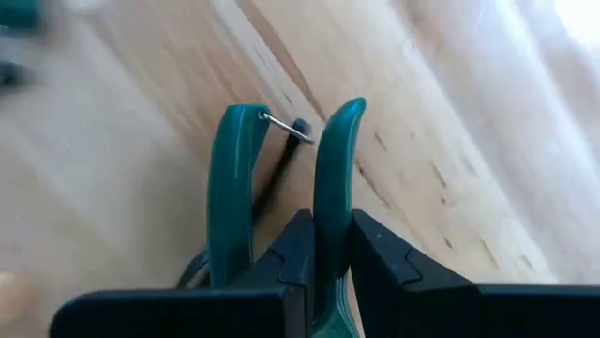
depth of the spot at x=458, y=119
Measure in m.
0.126 meters.
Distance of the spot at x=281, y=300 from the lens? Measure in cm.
3.5 centimeters.
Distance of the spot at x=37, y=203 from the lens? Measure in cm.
10.3 centimeters.
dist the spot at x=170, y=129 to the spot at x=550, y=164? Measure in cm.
16.4 centimeters.
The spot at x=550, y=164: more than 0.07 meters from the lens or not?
Yes.
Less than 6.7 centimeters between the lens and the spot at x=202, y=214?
No.
